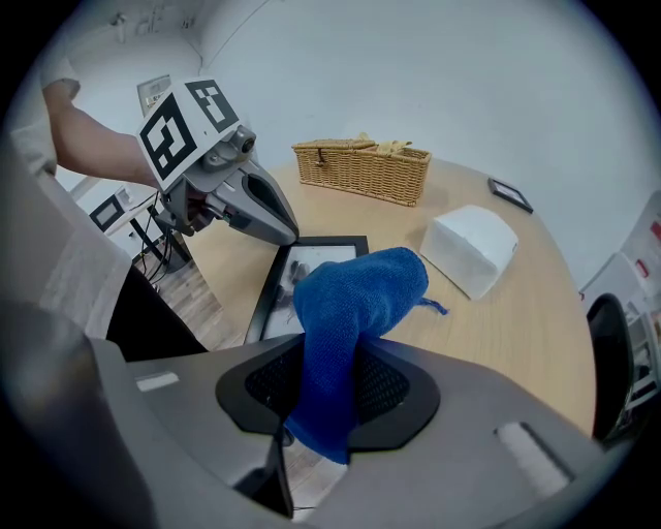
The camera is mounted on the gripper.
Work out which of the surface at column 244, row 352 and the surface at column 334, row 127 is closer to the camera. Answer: the surface at column 244, row 352
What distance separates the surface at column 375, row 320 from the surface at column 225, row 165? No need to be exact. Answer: 183 mm
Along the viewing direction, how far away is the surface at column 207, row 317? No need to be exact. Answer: 907 mm
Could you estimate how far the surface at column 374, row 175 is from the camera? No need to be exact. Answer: 272 mm
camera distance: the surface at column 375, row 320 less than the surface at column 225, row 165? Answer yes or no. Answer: yes
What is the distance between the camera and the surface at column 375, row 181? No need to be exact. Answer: 280 mm
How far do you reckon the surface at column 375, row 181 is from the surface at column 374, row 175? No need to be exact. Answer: 12 mm
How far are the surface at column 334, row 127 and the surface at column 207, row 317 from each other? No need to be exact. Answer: 1566 mm
